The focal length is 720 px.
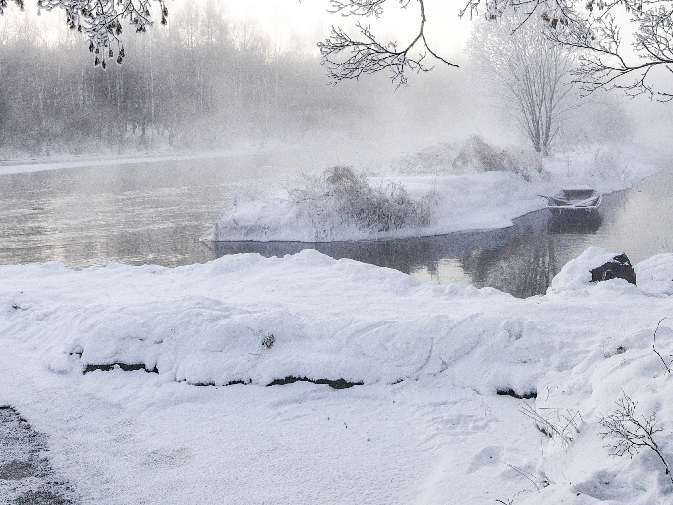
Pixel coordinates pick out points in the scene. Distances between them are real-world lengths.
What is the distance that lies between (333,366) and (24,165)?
46.8m

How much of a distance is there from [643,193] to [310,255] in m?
20.4

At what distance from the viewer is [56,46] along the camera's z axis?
58694 millimetres

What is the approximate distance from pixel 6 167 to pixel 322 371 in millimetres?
45310

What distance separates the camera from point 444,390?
20.9 feet

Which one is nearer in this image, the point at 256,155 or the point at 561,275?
the point at 561,275

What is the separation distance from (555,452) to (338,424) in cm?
186

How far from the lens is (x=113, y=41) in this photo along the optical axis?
14.8ft

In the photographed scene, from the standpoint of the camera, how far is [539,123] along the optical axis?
3240cm

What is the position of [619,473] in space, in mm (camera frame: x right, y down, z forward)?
(1545, 1181, 3899)

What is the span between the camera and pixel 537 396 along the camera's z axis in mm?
5960

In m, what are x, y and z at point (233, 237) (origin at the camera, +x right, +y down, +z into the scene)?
(-2.77, -0.57, 22.31)

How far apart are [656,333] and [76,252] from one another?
1556 cm

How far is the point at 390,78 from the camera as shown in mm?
4897

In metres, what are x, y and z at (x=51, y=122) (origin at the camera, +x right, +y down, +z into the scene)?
(-19.48, -9.62, 55.34)

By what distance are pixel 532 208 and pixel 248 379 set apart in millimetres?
20084

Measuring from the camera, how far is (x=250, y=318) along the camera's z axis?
24.5 ft

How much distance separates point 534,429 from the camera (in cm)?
546

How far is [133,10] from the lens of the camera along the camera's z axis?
14.3 ft
